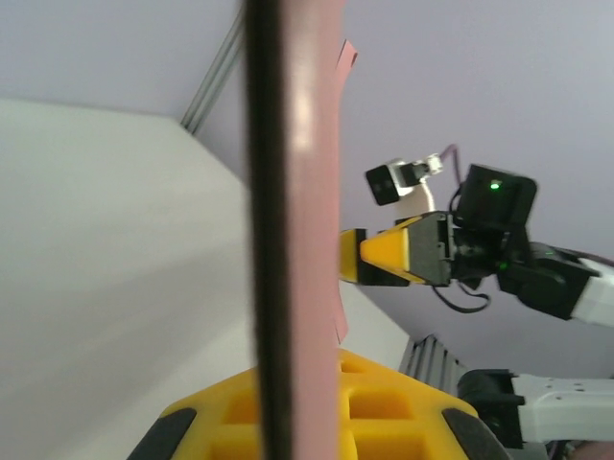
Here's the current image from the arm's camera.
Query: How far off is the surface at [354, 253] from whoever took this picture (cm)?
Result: 30.2 cm from the camera.
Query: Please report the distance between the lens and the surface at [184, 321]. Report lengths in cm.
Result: 43.8 cm, roughly.
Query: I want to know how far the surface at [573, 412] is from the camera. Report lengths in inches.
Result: Depth: 16.1 in.
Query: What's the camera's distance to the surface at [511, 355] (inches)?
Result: 30.9 in, roughly.
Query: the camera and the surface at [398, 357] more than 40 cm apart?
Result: yes
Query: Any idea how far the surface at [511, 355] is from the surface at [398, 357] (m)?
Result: That's roughly 0.278 m.
